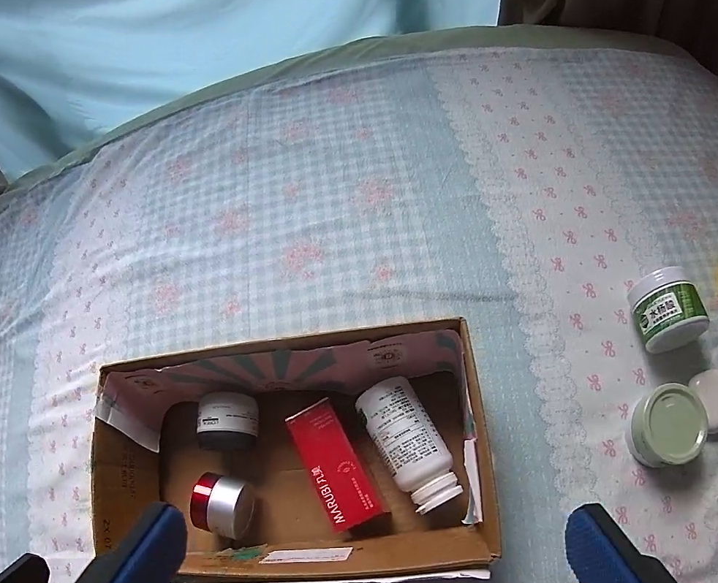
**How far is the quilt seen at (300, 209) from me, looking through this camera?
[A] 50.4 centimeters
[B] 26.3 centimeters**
[A] 50.4 centimeters

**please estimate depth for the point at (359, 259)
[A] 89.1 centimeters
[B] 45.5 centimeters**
[B] 45.5 centimeters

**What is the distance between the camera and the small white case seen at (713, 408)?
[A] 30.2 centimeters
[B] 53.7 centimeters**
[A] 30.2 centimeters

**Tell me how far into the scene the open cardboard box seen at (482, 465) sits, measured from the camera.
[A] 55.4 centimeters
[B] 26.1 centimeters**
[B] 26.1 centimeters

